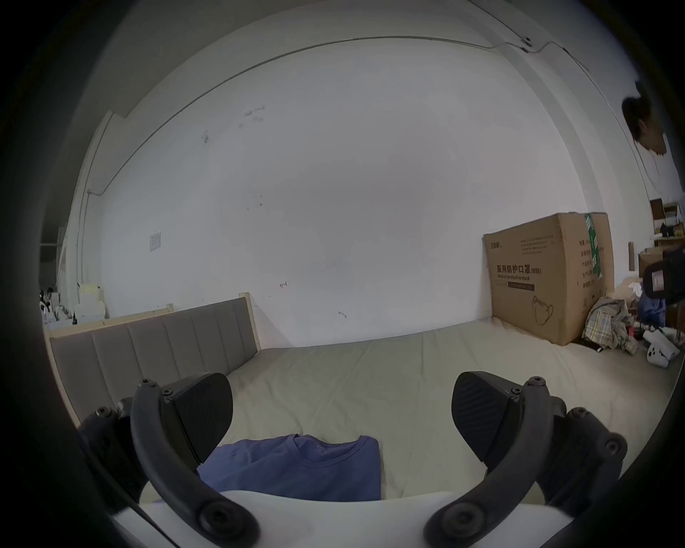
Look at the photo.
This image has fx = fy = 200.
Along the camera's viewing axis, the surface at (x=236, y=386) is 27.2 inches out.
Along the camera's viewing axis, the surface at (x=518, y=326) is 29.3 inches out.
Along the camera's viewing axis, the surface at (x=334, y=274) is 45.4 inches out.
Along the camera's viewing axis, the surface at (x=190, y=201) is 51.7 inches out.
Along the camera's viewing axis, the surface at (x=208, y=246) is 50.6 inches out.
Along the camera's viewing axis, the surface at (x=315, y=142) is 45.4 inches out.
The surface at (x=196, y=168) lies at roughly 51.5 inches from the camera.
